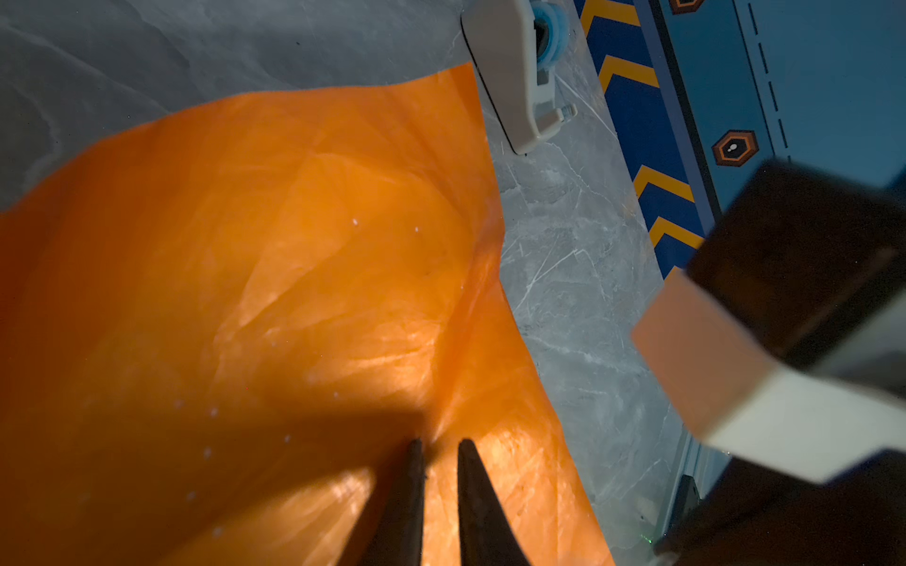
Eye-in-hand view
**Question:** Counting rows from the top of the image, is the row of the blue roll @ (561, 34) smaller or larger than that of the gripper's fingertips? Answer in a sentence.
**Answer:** The row number is smaller for the blue roll @ (561, 34).

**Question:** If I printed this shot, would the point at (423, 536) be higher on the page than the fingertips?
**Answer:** No.

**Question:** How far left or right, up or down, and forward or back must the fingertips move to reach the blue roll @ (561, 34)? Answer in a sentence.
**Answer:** Move 0.091 metres to the right, 0.135 metres up and 0.237 metres forward.

